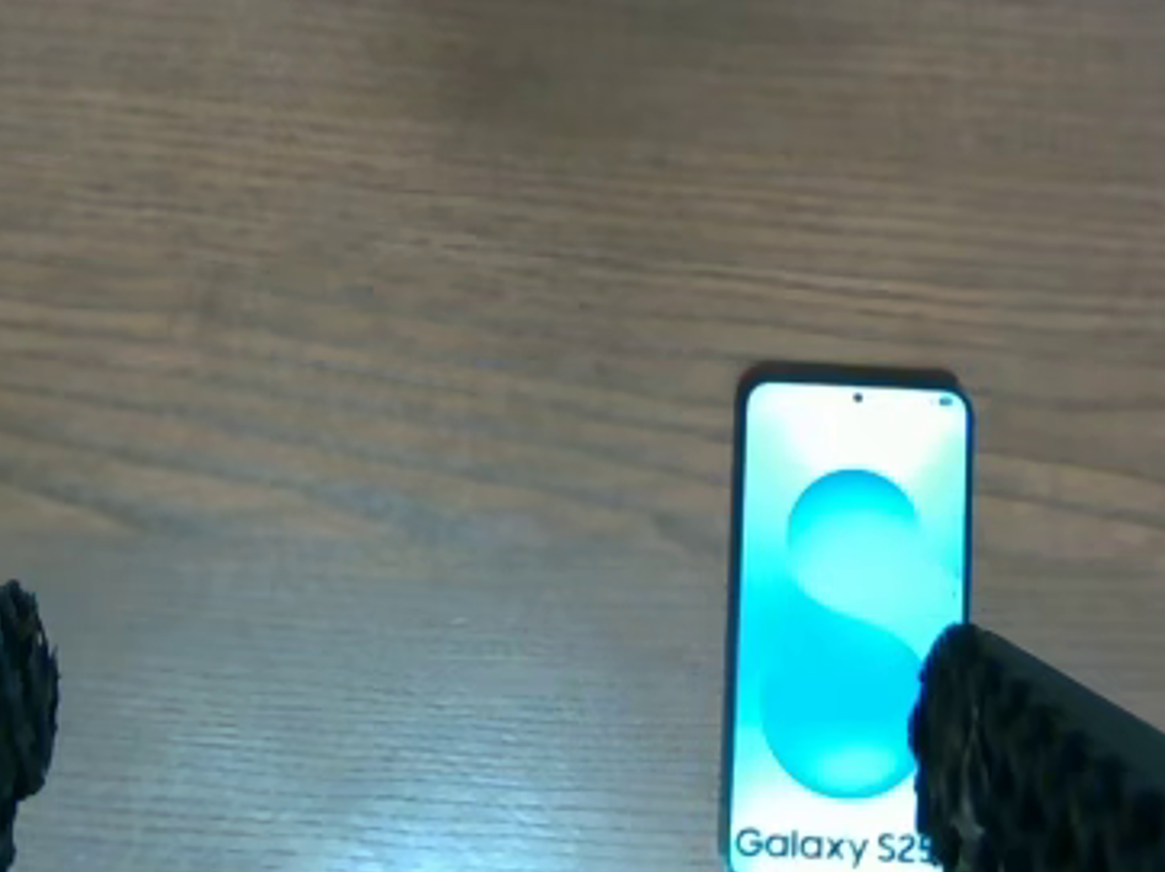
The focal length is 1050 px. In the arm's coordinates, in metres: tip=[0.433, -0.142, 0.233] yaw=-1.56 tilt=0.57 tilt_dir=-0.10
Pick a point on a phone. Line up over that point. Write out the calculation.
Phone: at (851, 436)
Spot straight below the gripper: (429, 515)
Gap right in the picture ≈ 0.133 m
Gap up in the picture ≈ 0.026 m
Picture right, in the arm's axes = (cos(yaw), sin(yaw)) = (cos(-1.56), sin(-1.56)) = (0.011, -1.000)
Picture up, in the arm's axes = (-sin(yaw), cos(yaw)) = (1.000, 0.011)
Move = gap right · picture right + gap up · picture up = 0.133 · (0.011, -1.000) + 0.026 · (1.000, 0.011) = (0.027, -0.133) m
Goal = tip + move = (0.433, -0.142) + (0.027, -0.133) = (0.460, -0.275) m
Length of the move = √(0.027² + (-0.133)²) = 0.136 m
Lined up already (within 0.02 m)? 0.136 ≥ 0.02, so no
